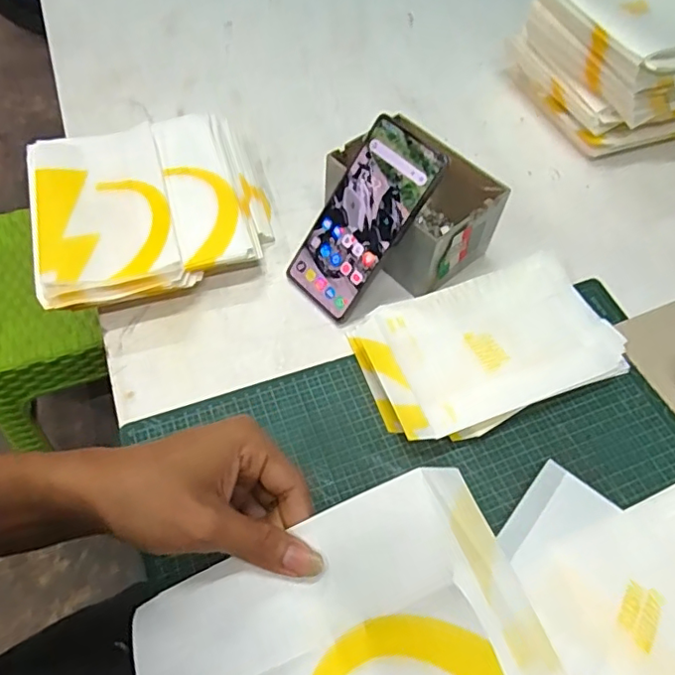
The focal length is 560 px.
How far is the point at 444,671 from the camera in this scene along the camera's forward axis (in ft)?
0.818

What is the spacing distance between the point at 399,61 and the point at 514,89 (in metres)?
0.187

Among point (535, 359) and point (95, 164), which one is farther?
point (95, 164)

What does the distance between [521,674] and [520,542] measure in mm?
129

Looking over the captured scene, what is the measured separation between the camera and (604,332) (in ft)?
1.610

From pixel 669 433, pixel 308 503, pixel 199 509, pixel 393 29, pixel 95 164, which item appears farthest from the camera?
pixel 393 29

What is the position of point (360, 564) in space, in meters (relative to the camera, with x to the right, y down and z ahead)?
(0.012, 0.115, 0.285)

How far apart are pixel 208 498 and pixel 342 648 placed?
99 millimetres

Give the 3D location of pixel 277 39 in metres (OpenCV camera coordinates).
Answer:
(-0.093, -0.462, 0.870)

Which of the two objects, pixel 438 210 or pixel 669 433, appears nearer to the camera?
pixel 669 433

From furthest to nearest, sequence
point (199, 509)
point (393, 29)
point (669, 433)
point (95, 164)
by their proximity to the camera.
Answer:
point (393, 29) → point (95, 164) → point (669, 433) → point (199, 509)

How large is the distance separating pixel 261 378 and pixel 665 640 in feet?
1.082

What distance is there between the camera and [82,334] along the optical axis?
2.376 feet

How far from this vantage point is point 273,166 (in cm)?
60.5

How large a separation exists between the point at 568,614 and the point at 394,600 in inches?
6.24

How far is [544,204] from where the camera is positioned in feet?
1.980

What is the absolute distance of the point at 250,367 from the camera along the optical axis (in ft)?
1.528

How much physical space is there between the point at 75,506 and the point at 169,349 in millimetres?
212

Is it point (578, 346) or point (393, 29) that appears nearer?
point (578, 346)

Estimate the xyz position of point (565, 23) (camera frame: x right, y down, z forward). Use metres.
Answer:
(0.251, -0.346, 0.619)

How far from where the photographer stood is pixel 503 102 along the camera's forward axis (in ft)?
2.336

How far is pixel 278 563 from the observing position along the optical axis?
0.288 meters

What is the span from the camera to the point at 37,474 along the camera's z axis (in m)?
0.288
